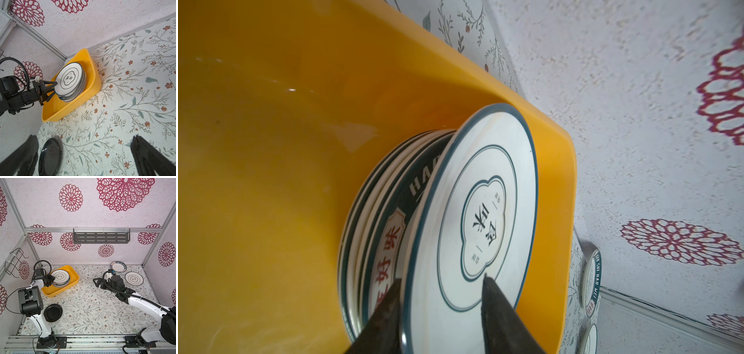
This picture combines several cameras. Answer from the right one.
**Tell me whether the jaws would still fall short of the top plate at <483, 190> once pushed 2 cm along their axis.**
Yes.

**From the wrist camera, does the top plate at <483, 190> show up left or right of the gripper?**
Right.

